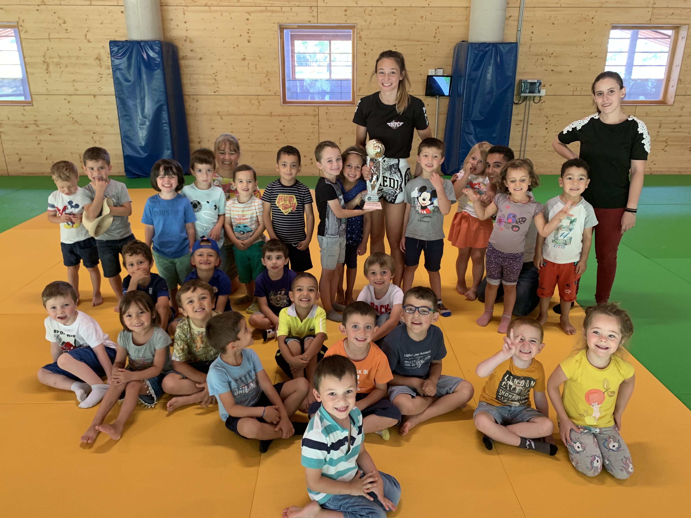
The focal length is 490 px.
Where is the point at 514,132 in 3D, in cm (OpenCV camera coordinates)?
(372, -279, 1075)

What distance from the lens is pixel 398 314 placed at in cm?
396

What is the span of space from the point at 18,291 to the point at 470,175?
5.05 m

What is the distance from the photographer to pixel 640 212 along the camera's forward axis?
828 centimetres

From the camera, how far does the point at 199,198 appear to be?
481cm

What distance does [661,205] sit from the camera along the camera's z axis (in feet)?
28.5

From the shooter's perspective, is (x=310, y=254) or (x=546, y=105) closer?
(x=310, y=254)

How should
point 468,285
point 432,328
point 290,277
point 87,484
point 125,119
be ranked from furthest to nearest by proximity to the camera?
point 125,119 → point 468,285 → point 290,277 → point 432,328 → point 87,484

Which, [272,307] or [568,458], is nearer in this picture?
[568,458]

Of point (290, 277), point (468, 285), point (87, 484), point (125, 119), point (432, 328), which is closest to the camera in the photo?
point (87, 484)

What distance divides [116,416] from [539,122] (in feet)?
33.4

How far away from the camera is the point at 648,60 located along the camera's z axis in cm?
1105

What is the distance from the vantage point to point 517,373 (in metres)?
3.18

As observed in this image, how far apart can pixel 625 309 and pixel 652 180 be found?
7103 mm

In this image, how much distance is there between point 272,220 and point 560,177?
2.67 meters

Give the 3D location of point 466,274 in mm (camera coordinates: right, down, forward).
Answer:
(1485, 190, 5965)

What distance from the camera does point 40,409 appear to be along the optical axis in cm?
352

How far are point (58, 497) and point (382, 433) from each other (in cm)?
195

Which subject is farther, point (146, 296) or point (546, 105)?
point (546, 105)

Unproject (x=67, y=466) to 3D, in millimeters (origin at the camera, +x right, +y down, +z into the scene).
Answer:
(-1710, 1280, 2998)

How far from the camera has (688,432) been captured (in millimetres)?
3285

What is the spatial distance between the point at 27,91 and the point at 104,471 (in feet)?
36.6

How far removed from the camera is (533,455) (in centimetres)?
311
